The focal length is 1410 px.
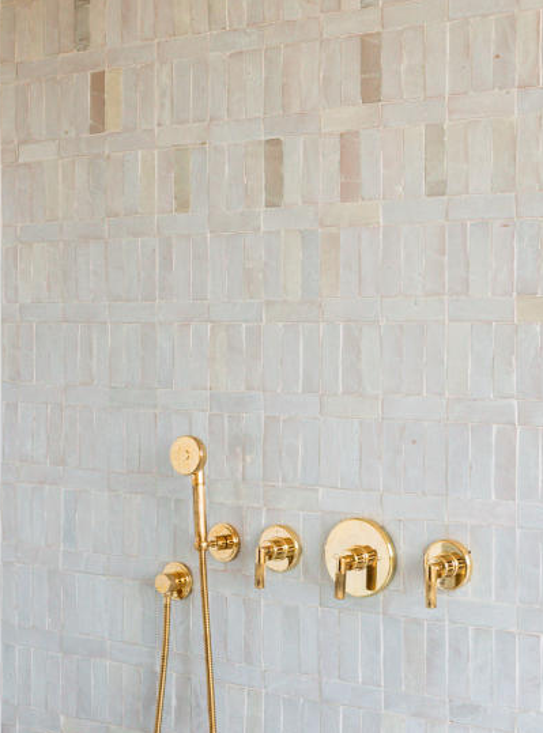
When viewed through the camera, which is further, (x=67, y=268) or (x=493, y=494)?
(x=67, y=268)

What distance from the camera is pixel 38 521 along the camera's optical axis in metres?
2.80

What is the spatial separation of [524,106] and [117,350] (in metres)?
0.92

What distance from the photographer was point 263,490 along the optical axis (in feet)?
8.10

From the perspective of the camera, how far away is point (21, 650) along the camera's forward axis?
2.82 metres

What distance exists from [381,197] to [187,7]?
565mm

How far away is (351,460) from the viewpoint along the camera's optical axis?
2363 millimetres

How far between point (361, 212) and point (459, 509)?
1.70 ft

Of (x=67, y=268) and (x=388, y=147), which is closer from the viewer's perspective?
(x=388, y=147)

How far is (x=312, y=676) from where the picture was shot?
240 cm

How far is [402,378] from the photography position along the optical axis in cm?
231

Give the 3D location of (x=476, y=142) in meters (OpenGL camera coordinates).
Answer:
(0.32, 0.35, -2.23)

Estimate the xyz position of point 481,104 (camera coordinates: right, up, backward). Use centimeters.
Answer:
(33, 41, -223)

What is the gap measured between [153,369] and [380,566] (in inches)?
24.1

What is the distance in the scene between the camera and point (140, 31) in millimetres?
2652

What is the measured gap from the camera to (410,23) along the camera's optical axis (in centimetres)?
231

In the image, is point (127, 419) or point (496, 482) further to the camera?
point (127, 419)

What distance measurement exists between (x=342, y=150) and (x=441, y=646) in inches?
33.1

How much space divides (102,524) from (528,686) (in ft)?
3.02

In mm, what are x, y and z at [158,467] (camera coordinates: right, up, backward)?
(-210, -188, -2627)

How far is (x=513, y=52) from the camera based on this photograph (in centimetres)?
220
